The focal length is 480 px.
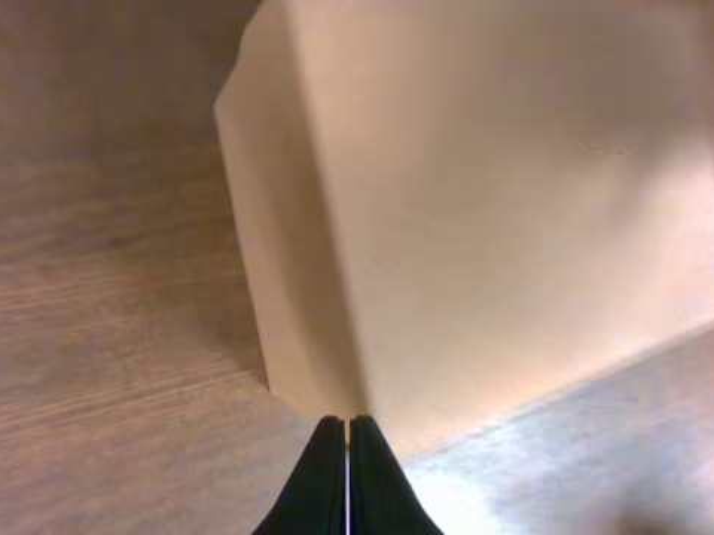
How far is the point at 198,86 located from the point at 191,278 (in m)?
0.09

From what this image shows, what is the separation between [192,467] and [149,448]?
0.02 meters

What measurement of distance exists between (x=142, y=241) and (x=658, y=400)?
0.36 m

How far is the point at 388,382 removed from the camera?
0.437ft

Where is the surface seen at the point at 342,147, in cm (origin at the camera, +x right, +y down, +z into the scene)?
(-0.4, -3.2, 13.0)

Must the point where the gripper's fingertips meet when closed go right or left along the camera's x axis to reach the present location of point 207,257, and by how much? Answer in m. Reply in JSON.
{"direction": "left", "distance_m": 0.065}

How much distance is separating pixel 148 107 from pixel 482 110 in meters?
0.14

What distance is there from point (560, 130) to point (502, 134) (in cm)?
2.6

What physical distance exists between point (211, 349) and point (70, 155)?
98 mm

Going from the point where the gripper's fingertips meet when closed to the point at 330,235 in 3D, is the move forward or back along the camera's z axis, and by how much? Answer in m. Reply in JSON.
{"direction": "forward", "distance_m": 0.035}

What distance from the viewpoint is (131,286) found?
19.9 cm

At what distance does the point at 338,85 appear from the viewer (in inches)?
5.13

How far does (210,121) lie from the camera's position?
0.22m

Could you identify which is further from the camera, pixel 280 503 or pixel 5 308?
pixel 5 308

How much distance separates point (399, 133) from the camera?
137mm

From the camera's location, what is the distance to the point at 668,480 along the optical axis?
1.156ft

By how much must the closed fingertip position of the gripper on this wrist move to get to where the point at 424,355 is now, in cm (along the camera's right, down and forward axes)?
(2.1, -0.9, 4.3)

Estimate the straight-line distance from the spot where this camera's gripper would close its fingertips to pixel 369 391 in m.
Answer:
0.04

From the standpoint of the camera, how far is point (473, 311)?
0.15 m

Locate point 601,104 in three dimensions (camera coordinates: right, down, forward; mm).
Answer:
(88, -59, 174)

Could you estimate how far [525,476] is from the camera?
0.29 m

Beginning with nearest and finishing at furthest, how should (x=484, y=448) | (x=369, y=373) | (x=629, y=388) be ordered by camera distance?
1. (x=369, y=373)
2. (x=484, y=448)
3. (x=629, y=388)

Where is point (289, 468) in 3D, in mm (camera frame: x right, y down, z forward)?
(-32, 94, 224)

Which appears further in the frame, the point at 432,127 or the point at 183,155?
the point at 183,155

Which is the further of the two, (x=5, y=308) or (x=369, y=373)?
(x=5, y=308)

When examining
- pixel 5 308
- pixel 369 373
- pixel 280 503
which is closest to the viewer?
pixel 280 503

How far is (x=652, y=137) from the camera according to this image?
0.19 meters
